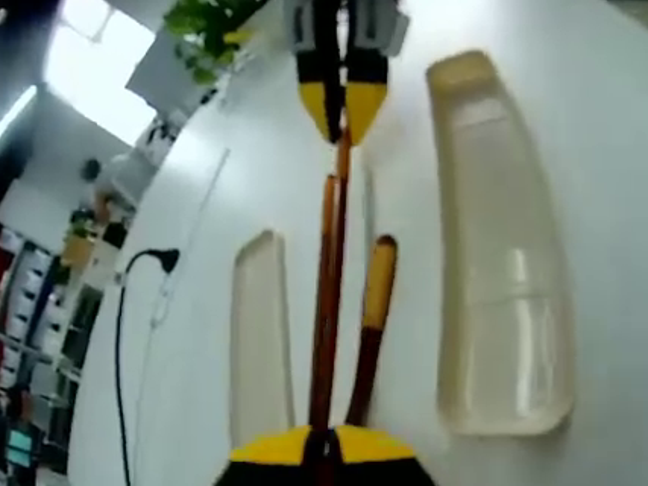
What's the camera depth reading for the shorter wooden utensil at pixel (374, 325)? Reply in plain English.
Maybe 15.2 centimeters.
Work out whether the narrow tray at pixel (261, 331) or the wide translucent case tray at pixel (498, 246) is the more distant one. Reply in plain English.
The narrow tray, I'd say.
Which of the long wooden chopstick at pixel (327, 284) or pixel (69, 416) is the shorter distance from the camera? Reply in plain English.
Pretty sure it's the long wooden chopstick at pixel (327, 284).
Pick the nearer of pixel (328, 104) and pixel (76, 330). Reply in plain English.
Should be pixel (328, 104).
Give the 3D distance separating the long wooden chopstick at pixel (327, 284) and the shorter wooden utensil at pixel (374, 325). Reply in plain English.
Approximately 4.3 centimeters.
